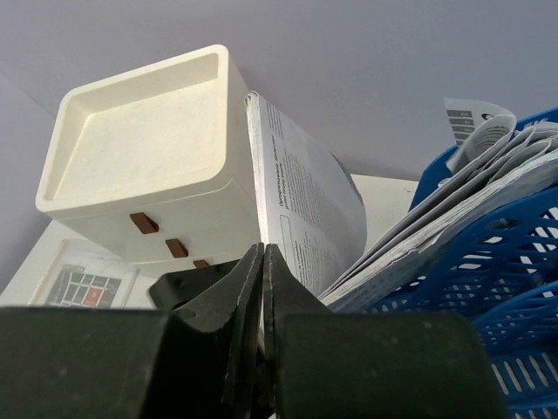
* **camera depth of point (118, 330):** 0.03 m
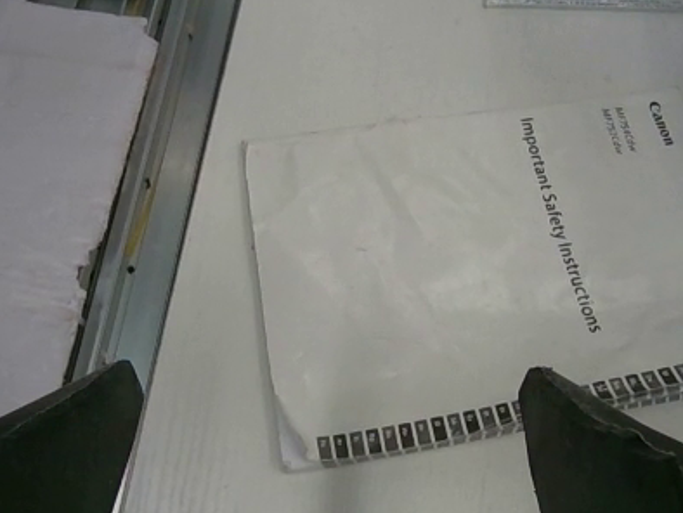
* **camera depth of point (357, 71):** 0.41 m
